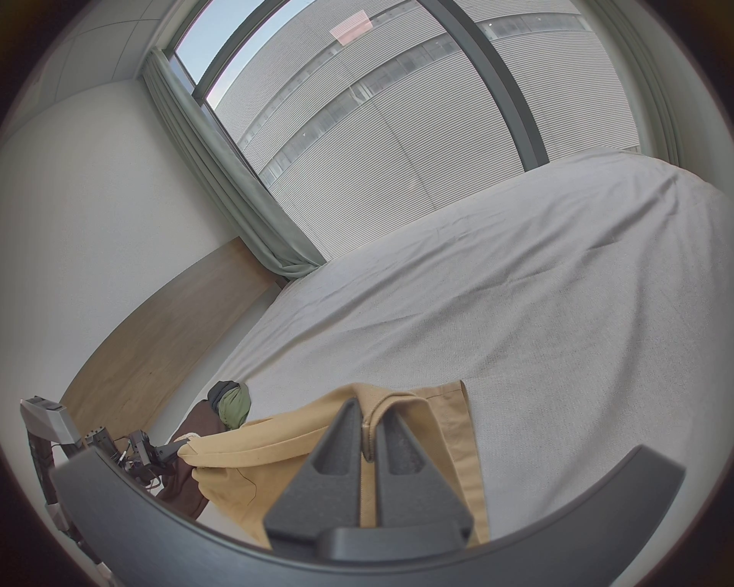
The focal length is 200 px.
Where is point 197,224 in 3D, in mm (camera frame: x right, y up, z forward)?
(-1050, 429, 957)

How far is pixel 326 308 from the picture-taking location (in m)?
0.619

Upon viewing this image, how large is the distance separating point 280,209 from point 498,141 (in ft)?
4.036

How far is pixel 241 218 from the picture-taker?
1.043 metres

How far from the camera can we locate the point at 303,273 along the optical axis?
3.980ft

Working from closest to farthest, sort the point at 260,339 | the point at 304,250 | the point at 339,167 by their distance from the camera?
the point at 260,339, the point at 339,167, the point at 304,250

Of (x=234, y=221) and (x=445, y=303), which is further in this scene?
(x=234, y=221)

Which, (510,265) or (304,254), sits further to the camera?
(304,254)

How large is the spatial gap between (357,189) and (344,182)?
8.3 cm

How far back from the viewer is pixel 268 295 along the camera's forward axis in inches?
48.92

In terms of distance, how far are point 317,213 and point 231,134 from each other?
82.7 cm

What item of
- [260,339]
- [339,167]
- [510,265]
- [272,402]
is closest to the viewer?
[510,265]

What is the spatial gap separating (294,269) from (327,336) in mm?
862

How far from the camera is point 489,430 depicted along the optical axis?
0.148m

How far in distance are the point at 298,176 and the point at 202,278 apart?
2.570 ft

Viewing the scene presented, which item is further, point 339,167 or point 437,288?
point 339,167

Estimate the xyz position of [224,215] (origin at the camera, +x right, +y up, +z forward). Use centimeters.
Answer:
(-90.4, 50.0, 104.3)

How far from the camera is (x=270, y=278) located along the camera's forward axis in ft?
4.067

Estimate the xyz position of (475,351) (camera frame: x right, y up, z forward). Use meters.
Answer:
(0.139, -0.073, 0.227)

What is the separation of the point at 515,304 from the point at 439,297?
134 millimetres

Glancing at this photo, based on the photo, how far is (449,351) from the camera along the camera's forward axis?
0.251m

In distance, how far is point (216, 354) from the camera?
2.828ft

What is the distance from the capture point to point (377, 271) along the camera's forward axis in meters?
0.624
